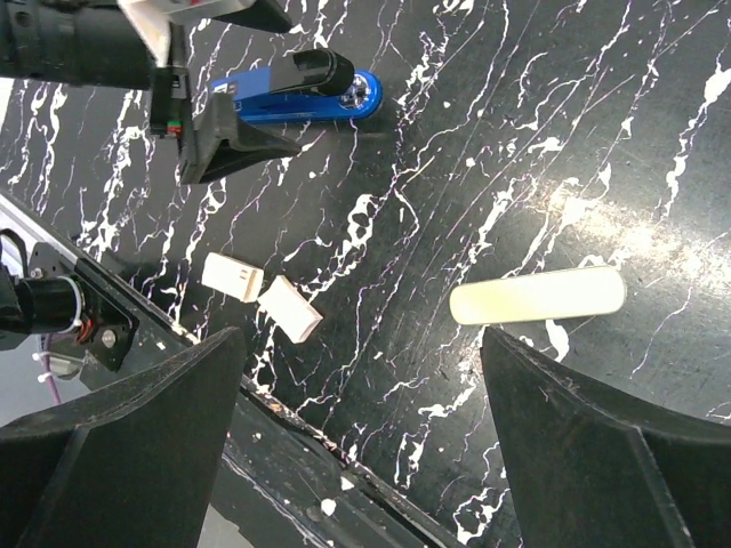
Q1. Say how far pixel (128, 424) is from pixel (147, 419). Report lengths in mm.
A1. 7 mm.

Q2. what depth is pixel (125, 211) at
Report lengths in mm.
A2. 490 mm.

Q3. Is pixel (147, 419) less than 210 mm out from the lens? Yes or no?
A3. Yes.

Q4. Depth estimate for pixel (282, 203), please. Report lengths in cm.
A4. 40.2 cm.

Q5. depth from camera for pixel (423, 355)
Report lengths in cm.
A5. 34.8 cm.

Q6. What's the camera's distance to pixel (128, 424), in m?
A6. 0.078 m.

